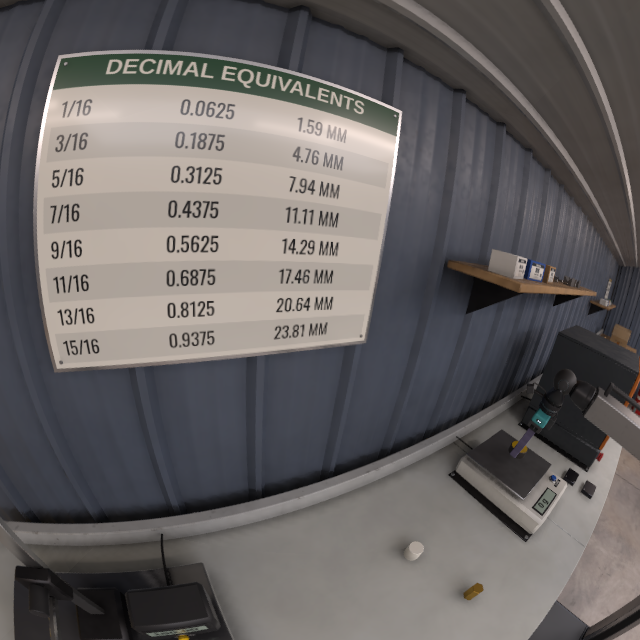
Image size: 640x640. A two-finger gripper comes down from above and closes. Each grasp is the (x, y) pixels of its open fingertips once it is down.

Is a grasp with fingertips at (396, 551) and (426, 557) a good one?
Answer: Yes

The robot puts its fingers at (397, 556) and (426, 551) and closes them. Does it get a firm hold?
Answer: Yes

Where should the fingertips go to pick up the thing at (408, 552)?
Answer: [[402, 547], [421, 559]]

